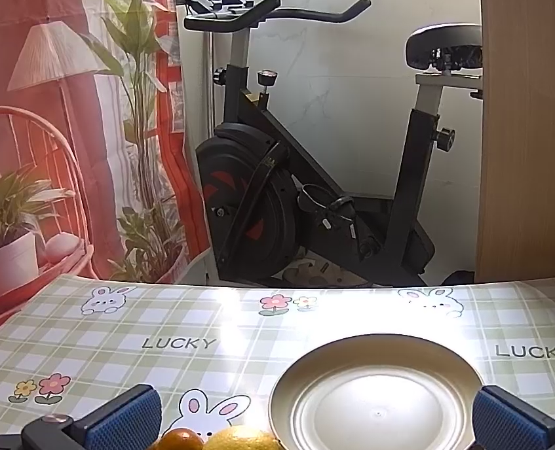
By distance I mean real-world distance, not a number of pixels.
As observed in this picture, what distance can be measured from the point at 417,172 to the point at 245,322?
2.148ft

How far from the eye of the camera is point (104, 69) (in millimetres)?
972

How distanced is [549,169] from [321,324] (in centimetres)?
37.9

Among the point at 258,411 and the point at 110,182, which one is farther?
the point at 110,182

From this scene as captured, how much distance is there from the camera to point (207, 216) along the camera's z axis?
4.813ft

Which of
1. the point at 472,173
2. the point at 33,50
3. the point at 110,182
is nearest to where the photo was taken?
the point at 33,50

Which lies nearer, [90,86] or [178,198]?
[90,86]

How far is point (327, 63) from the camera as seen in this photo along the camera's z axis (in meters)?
1.45

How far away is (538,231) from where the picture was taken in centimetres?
63.6

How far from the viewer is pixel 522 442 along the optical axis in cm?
9.2

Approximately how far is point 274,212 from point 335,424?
101.4cm

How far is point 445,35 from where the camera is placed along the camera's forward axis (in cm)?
82.1

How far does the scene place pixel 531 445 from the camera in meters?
0.09

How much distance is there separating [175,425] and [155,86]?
95.4 centimetres

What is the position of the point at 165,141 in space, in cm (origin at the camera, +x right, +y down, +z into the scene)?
(-29.9, -22.4, 127.1)

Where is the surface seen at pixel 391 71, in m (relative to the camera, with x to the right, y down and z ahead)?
(0.319, -0.445, 1.330)

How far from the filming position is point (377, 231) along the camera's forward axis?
4.023 ft

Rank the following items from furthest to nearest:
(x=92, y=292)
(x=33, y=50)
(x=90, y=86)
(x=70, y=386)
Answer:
(x=90, y=86)
(x=33, y=50)
(x=92, y=292)
(x=70, y=386)

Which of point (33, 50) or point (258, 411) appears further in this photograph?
point (33, 50)

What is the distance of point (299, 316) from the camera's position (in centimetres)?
58.2

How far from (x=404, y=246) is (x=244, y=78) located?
2.068ft

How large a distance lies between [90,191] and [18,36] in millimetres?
350

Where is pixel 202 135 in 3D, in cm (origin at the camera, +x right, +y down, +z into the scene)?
(-24.7, -29.5, 157.0)
